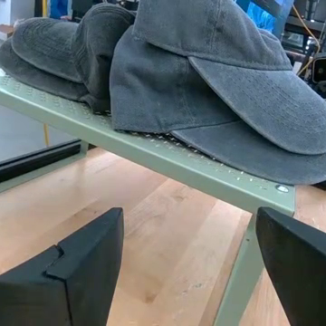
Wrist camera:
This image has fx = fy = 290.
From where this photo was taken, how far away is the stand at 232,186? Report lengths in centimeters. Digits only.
19.1
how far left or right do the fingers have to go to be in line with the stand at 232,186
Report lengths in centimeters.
right 3.5
